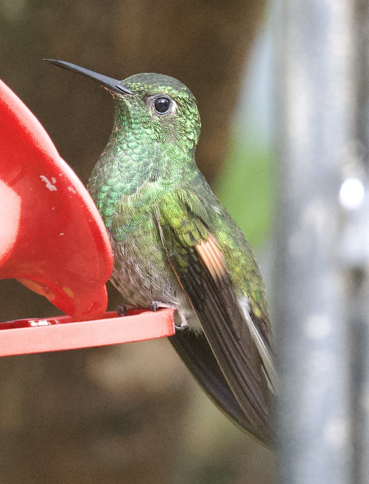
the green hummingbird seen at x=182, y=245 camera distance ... 6.7 inches
